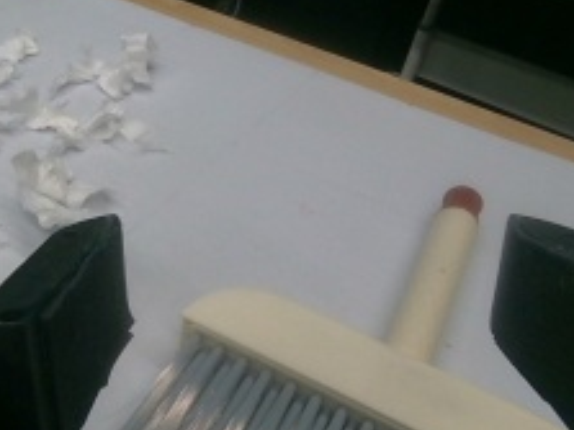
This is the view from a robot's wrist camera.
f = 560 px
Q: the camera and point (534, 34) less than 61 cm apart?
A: no
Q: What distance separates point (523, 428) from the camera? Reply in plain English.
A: 19.1 cm from the camera.
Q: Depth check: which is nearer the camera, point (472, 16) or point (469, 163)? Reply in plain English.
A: Point (469, 163) is closest.
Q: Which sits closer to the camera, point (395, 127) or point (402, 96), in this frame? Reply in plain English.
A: Point (395, 127) is nearer the lens.
